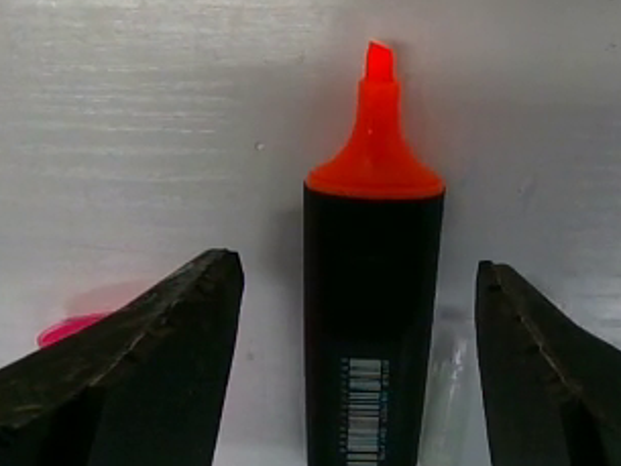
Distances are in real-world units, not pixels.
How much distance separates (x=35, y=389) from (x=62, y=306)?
0.319 feet

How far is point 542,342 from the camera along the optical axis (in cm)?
9.9

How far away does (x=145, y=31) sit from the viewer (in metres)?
0.160

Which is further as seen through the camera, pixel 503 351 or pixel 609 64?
pixel 609 64

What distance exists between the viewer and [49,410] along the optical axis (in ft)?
0.265

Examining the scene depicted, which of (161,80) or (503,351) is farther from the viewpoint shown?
(161,80)

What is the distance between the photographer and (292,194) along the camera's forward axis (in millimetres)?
168

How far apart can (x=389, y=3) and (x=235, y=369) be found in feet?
0.285

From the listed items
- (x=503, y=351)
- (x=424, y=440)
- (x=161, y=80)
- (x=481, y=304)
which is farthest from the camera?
(x=424, y=440)

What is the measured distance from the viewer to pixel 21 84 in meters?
0.166

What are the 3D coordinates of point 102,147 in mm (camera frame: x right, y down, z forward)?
(-42, -18, 168)

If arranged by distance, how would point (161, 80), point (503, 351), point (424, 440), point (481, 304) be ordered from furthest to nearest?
point (424, 440), point (161, 80), point (481, 304), point (503, 351)

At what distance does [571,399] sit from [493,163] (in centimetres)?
8.7

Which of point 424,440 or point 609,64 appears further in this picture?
point 424,440

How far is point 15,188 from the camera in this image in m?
0.173

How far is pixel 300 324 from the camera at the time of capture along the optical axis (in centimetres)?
17.8

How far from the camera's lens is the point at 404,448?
0.174 meters

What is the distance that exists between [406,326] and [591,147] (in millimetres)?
52

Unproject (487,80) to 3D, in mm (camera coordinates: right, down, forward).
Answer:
(35, -30, 156)

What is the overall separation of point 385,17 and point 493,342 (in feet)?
0.225

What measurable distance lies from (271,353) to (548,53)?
87 millimetres

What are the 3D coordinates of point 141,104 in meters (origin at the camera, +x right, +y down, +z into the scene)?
(-0.034, -0.026, 0.165)

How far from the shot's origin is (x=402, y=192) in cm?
15.0
